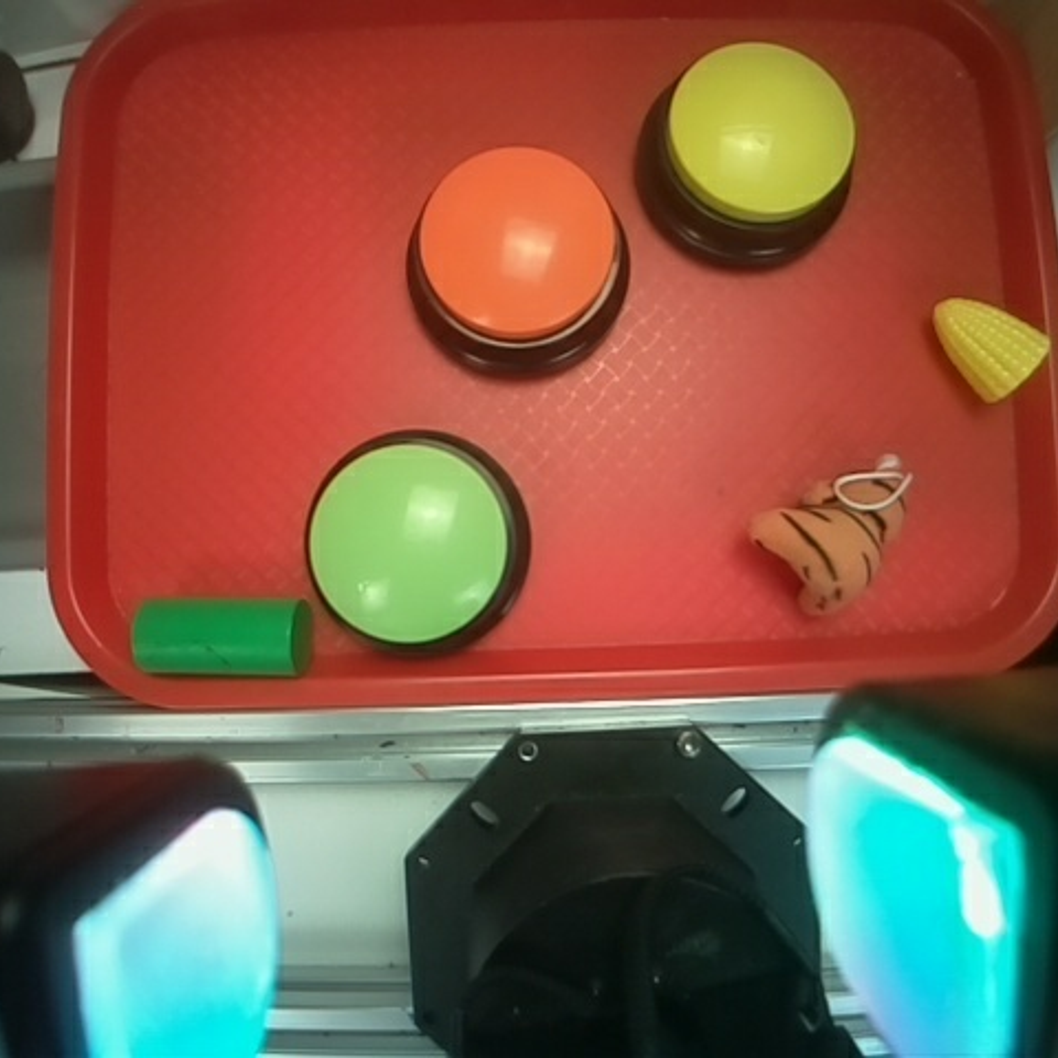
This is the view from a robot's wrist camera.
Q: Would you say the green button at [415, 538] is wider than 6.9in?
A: no
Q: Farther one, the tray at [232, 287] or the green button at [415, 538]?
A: the tray
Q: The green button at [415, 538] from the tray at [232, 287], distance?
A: around 138mm
